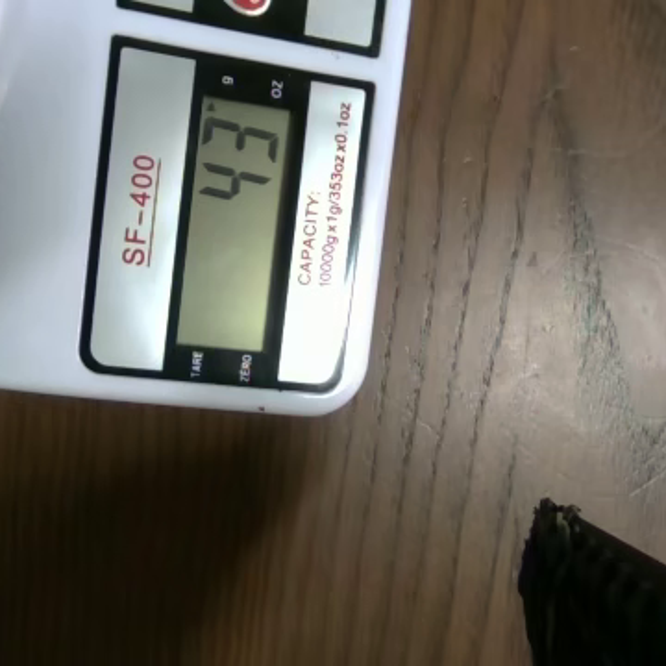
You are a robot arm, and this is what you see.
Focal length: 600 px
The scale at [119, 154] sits 79mm from the gripper's fingertips.
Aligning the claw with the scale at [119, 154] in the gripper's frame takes 25mm to the left and 51mm up.
